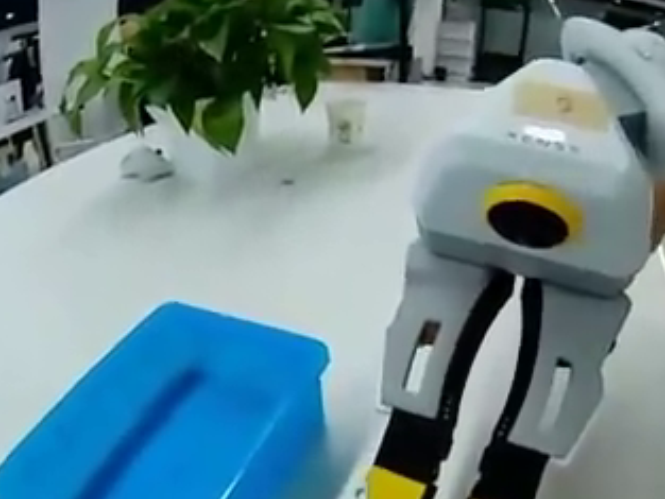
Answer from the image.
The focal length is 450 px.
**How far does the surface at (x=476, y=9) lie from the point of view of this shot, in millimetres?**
5327

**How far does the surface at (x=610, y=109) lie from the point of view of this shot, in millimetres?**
101

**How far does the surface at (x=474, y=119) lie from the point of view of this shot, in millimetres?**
107

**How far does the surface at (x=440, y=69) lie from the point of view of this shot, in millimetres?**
5867

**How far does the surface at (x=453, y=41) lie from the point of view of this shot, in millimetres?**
5658

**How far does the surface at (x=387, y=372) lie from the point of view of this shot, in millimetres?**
153

